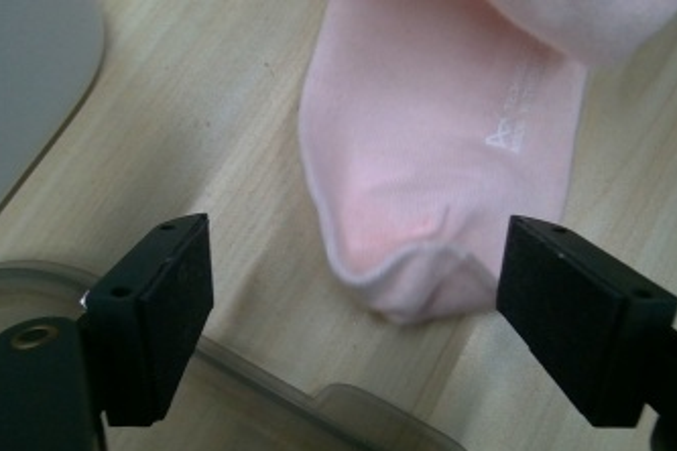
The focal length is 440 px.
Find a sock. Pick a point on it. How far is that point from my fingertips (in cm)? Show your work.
Where the fingertips would meet: at (366, 251), depth ≈ 11.2 cm
Sock: at (440, 104), depth ≈ 13.2 cm
Forward = object depth - fingertip depth = 13.2 - 11.2 = 2.0 cm
Right of the fingertips ≈ 2.4 cm
Down from the fingertips ≈ -4.4 cm
Distance = √(forward² + right² + down²) = √(2.0² + 2.4² + (-4.4)²) = 5.4 cm
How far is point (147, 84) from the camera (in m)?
0.13
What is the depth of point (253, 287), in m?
0.12
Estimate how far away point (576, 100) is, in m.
0.13
